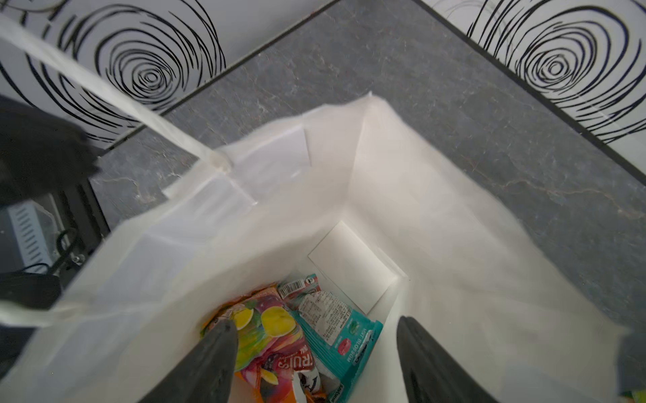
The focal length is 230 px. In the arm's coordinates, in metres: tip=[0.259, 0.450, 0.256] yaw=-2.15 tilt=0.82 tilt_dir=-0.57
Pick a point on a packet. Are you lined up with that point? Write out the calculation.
Packet: pixel (274, 360)
Where the gripper would land if lowered vertically: (319, 302)
Offset right in the picture: about -0.041 m
Offset up in the picture: about -0.043 m
Picture right, in the arm's axes = (cos(yaw), sin(yaw)) = (cos(-2.15), sin(-2.15)) = (-0.547, -0.837)
Picture up, in the arm's axes = (-sin(yaw), cos(yaw)) = (0.837, -0.547)
Move = offset right * picture right + offset up * picture up = -0.041 * (-0.547, -0.837) + (-0.043) * (0.837, -0.547) = (-0.014, 0.058) m
New position = tip + move = (0.259, 0.450) + (-0.014, 0.058) = (0.245, 0.508) m
Length of the move = sqrt((-0.014)^2 + 0.058^2) = 0.060 m
Lined up (within 0.02 m)? 0.060 >= 0.02, so no
